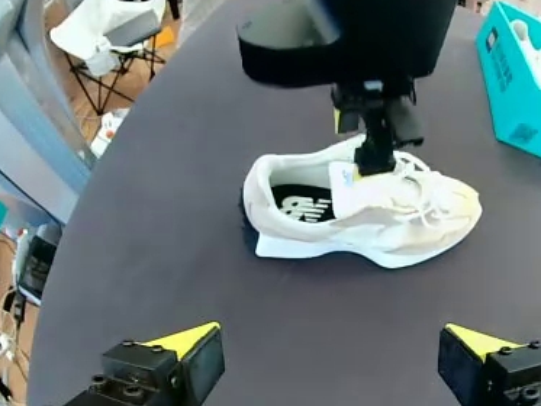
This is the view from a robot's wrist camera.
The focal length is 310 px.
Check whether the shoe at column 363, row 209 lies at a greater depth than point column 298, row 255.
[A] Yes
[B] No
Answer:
B
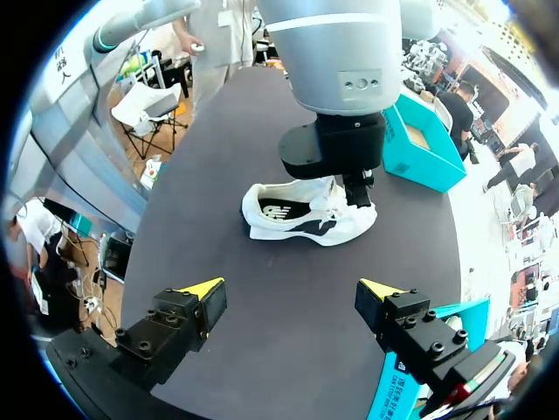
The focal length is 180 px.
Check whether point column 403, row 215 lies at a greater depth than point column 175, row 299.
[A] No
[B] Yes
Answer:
B
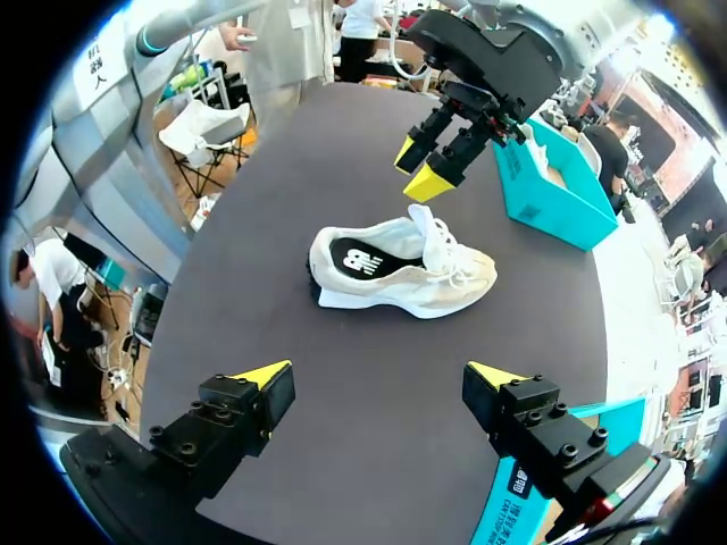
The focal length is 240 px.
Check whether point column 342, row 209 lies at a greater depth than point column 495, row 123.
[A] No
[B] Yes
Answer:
B
